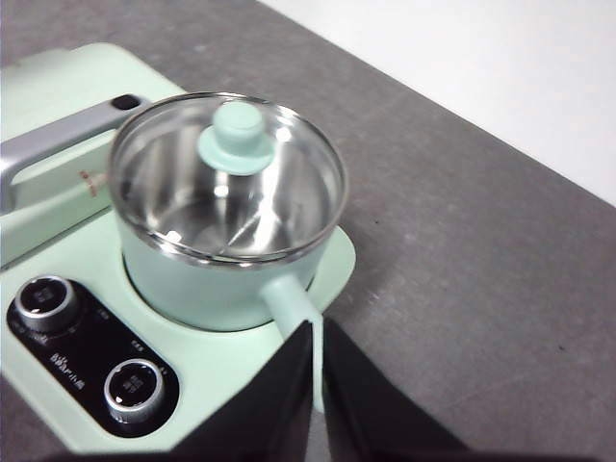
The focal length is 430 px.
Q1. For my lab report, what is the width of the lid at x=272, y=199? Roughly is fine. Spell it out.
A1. One hundred fifty-four millimetres

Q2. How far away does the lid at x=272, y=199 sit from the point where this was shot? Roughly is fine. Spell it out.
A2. Three hundred forty millimetres

